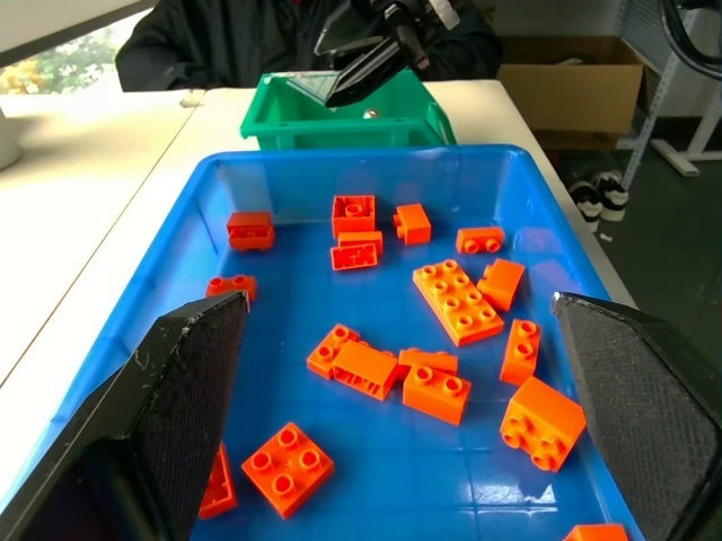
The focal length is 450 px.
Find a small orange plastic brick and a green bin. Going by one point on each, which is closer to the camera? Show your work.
Small orange plastic brick: pixel (289, 468), depth ~ 19.5 cm
Green bin: pixel (420, 123), depth ~ 31.9 cm
Comparison: 19.5 < 31.9
Closer: small orange plastic brick
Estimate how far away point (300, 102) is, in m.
0.414
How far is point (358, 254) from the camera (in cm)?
30.1
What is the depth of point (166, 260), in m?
0.242
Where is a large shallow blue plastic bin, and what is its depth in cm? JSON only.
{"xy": [414, 478], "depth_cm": 20.0}
